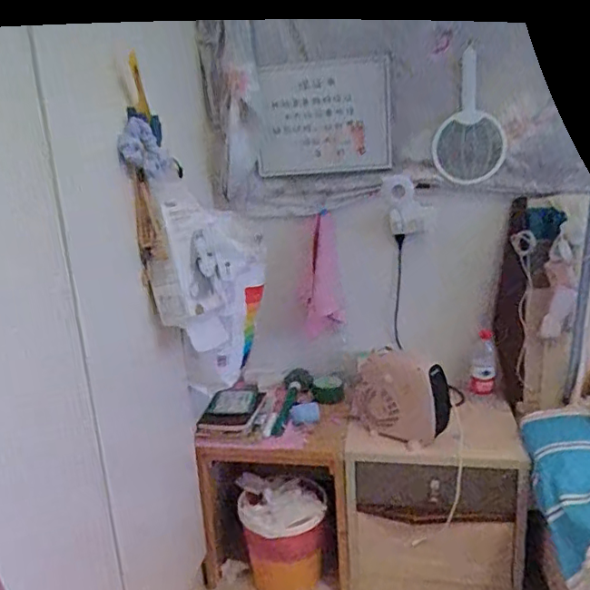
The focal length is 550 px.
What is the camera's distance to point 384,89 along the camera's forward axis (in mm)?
1541

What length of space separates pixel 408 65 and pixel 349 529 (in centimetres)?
127.5

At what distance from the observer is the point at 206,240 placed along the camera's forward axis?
4.164 feet

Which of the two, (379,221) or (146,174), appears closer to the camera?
(146,174)

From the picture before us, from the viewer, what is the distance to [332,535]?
153.4cm

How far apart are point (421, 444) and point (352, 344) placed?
47.2cm

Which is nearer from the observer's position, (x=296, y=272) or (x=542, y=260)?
(x=542, y=260)

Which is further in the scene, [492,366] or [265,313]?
[265,313]

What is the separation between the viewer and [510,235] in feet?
5.168

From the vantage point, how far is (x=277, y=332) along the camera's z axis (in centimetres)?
179.6

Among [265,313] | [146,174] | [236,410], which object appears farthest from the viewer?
[265,313]

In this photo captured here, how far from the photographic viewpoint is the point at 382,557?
1.496 metres

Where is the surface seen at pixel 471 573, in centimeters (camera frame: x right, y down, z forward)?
(46.8, 73.7, 145.8)

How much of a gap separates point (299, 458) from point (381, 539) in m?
0.314

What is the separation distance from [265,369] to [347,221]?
55.2 centimetres

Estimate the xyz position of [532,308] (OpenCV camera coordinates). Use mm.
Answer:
(671, 37, 1556)

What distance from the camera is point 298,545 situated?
5.059 feet

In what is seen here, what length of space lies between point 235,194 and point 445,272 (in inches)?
26.92

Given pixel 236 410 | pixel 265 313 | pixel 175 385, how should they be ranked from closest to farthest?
pixel 175 385 < pixel 236 410 < pixel 265 313

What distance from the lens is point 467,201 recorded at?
160.5 centimetres

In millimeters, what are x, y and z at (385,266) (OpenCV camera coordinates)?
(282, -89, 1721)

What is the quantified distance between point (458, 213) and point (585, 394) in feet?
1.995

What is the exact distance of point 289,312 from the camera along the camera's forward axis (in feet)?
5.853
